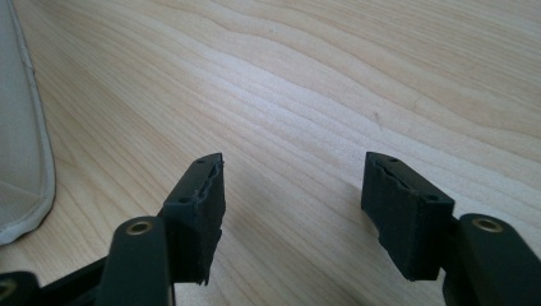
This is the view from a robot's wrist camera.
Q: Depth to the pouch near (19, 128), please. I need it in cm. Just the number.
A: 13.6
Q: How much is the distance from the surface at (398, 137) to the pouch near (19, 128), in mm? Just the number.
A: 181
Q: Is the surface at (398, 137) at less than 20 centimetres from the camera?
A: Yes.
